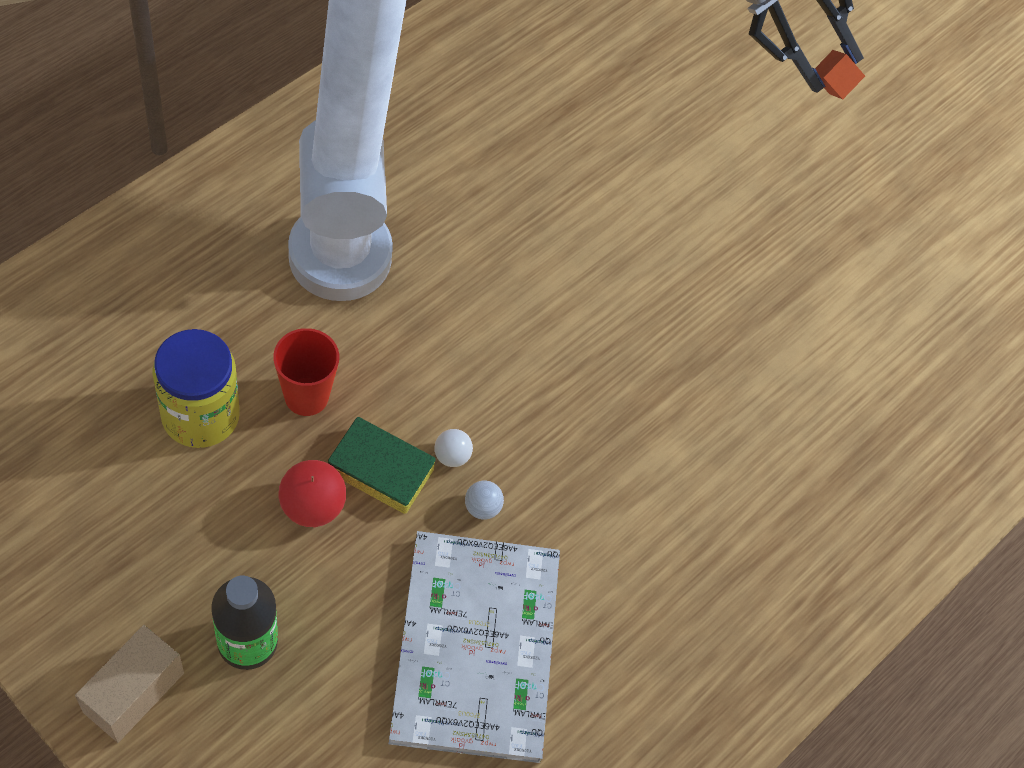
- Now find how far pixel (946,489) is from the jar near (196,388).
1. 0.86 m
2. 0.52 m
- 1. 0.86 m
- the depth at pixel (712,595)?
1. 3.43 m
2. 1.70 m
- 2. 1.70 m
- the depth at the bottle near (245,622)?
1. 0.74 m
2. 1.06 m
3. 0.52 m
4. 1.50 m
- 4. 1.50 m
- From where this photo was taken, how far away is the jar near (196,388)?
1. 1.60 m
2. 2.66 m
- 1. 1.60 m
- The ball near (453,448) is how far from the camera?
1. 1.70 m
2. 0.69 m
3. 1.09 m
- 1. 1.70 m
